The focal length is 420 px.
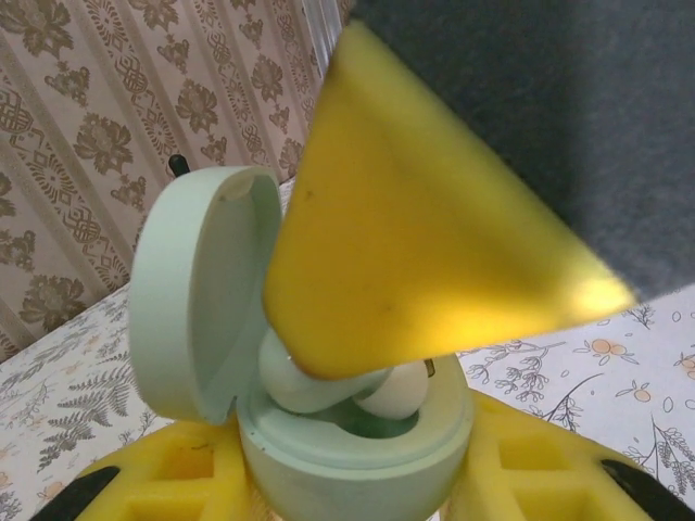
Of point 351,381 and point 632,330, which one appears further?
point 632,330

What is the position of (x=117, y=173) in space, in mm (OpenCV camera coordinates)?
(-291, -110, 524)

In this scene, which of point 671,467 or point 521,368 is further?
point 521,368

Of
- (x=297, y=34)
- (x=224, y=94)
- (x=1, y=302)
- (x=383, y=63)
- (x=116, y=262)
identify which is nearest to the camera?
(x=383, y=63)

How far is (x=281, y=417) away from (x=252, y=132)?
0.668 m

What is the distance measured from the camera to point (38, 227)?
466 mm

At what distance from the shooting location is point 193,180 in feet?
0.203

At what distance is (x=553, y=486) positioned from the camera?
0.055 metres

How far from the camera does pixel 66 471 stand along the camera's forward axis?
300mm

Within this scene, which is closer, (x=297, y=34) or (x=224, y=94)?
(x=224, y=94)

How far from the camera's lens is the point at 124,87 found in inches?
20.30

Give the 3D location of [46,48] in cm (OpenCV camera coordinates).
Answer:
(-32.7, -22.8, 44.9)

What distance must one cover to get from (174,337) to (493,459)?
4.8 centimetres

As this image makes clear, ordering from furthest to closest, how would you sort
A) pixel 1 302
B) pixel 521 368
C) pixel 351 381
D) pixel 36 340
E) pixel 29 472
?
1. pixel 36 340
2. pixel 1 302
3. pixel 29 472
4. pixel 521 368
5. pixel 351 381

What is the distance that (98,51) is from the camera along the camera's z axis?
48.8 centimetres

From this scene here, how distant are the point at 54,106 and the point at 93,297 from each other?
0.736 feet

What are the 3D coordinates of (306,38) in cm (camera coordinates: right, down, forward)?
(-7.7, -38.7, 73.1)

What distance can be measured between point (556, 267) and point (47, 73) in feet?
1.905

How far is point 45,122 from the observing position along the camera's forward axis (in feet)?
1.501

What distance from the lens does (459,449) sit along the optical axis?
61mm

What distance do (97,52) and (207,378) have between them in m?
0.569

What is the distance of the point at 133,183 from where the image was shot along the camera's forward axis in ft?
1.771
